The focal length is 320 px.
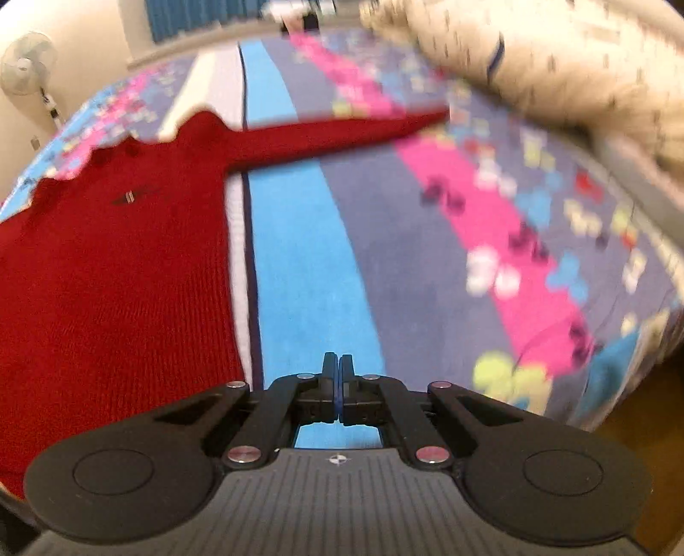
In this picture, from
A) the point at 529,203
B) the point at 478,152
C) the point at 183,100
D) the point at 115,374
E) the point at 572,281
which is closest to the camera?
the point at 115,374

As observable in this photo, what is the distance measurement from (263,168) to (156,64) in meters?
2.00

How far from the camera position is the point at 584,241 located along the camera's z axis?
0.35 metres

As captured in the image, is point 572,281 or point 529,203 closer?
point 572,281

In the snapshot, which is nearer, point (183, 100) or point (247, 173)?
point (247, 173)

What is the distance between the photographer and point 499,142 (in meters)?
0.51

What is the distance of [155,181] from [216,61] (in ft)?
3.28

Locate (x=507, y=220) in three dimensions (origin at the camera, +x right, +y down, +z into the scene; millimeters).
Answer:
(217, -84, 367)

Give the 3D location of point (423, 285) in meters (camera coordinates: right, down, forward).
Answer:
(0.083, -0.001, 0.309)

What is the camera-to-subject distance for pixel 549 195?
1.342ft

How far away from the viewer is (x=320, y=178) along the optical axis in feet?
1.36

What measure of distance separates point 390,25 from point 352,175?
1245 millimetres

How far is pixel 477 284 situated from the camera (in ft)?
1.01

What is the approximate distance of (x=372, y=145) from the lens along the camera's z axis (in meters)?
0.47

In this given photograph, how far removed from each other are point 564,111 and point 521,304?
519 mm

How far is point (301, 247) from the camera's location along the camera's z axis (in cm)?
33.7

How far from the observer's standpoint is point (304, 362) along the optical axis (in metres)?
0.26

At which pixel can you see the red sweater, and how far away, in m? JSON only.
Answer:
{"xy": [111, 274], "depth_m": 0.306}
